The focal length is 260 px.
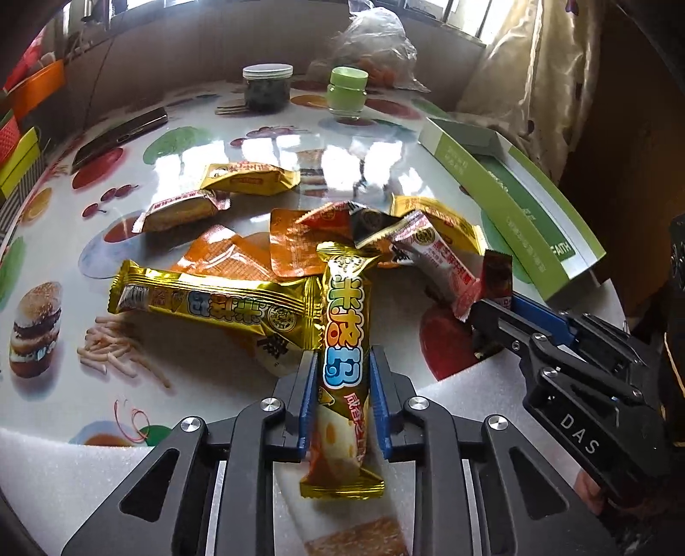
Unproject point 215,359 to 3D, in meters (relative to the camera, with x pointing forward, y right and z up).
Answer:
(0.123, -0.065, -0.038)

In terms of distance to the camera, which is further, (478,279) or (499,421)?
(478,279)

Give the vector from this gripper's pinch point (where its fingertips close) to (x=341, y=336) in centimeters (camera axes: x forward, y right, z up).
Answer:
(-1.7, 0.1, 1.3)

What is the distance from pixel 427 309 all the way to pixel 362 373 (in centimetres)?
7.1

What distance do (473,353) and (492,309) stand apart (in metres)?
0.04

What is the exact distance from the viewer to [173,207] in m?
0.15

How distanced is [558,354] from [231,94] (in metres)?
0.51

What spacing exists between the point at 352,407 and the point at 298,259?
90 mm

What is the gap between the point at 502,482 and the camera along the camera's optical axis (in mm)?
42

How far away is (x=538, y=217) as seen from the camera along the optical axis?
0.25 metres

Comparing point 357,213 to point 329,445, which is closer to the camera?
point 329,445

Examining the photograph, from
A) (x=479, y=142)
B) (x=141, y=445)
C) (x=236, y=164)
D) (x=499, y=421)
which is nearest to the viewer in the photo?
(x=499, y=421)

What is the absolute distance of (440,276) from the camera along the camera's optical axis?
0.503 feet

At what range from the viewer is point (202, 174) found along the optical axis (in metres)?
0.20

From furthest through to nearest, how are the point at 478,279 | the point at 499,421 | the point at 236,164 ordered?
1. the point at 236,164
2. the point at 478,279
3. the point at 499,421

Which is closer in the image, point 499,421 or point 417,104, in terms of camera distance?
point 499,421

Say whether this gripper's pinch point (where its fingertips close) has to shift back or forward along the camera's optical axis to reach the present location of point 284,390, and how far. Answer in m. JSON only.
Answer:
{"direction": "back", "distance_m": 0.042}

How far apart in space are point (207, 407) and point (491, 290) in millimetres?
168

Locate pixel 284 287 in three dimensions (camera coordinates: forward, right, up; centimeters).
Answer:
(12.1, -2.6, 0.0)

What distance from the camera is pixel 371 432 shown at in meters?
0.11

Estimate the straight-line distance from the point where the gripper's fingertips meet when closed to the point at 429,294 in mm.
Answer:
74

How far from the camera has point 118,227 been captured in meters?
0.15

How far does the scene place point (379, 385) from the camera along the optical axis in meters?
0.09

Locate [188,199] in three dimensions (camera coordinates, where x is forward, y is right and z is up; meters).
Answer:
(0.153, -0.105, 0.060)

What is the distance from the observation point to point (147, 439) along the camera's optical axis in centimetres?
9.1

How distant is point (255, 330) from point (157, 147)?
273 mm

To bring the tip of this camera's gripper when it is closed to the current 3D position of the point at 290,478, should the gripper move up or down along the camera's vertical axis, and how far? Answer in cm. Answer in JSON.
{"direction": "down", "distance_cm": 5.4}
